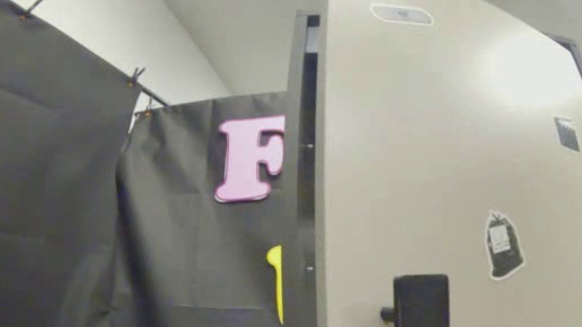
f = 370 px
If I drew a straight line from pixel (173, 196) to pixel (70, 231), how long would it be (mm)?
Roughly 356 mm.
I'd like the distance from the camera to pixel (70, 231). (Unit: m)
The depth is 0.886 m.
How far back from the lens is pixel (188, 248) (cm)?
Roughly 101.2 cm from the viewpoint.
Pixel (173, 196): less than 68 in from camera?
yes
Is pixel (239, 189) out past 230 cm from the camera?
no
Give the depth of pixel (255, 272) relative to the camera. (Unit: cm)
Depth: 96.4 cm.
